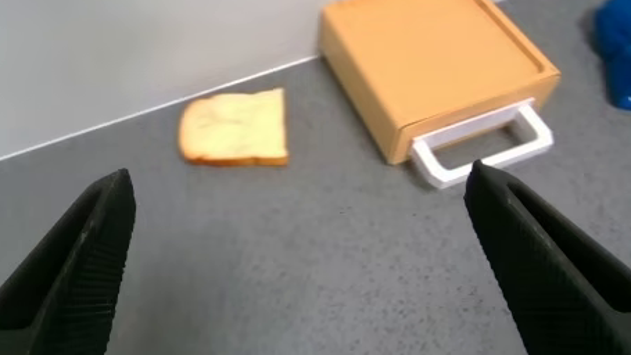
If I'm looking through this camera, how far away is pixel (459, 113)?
It's 50.4 centimeters away.
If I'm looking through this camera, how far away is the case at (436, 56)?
It's 54.1 centimeters away.
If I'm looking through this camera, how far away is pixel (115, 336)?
It's 43.2 centimeters away.
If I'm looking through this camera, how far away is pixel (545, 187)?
It's 53.5 centimeters away.
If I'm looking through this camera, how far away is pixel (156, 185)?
It's 53.0 centimeters away.
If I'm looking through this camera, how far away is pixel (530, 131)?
It's 53.1 centimeters away.
